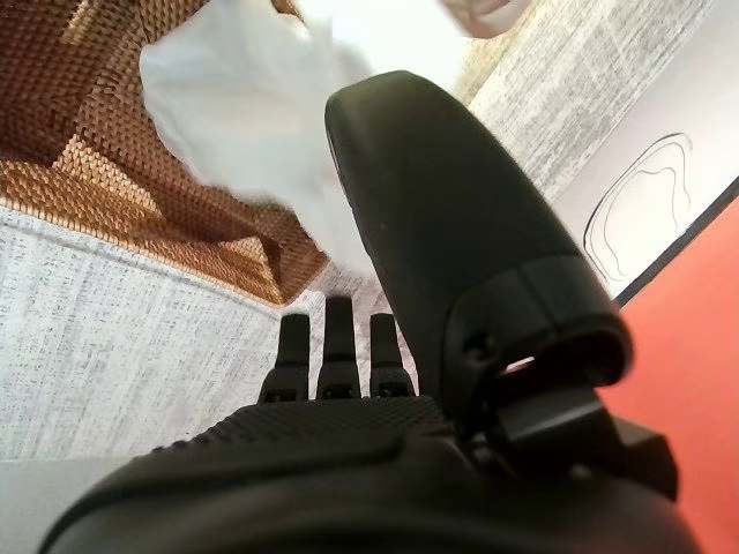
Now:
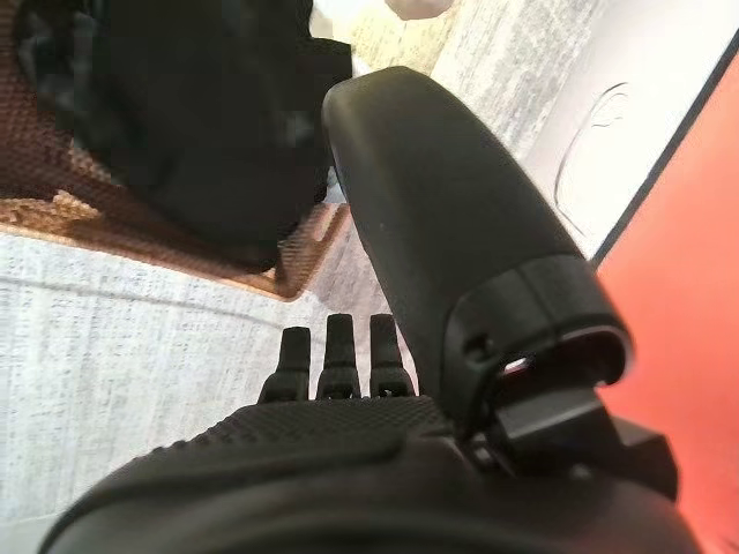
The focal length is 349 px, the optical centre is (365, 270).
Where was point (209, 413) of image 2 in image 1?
[187, 391]
